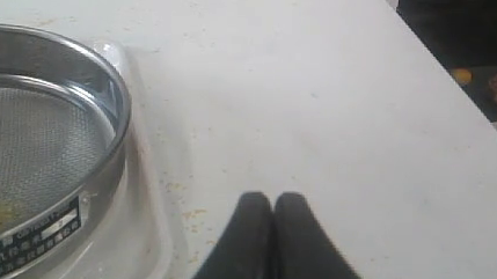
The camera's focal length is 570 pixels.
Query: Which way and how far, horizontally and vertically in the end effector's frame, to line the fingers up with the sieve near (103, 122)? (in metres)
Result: 0.108 to the left, 0.088 down
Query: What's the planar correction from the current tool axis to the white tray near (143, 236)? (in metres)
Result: 0.067 to the left, 0.120 down
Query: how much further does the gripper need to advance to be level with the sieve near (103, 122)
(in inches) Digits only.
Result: 10.3
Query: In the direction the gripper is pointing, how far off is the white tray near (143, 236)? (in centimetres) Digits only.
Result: 17.4
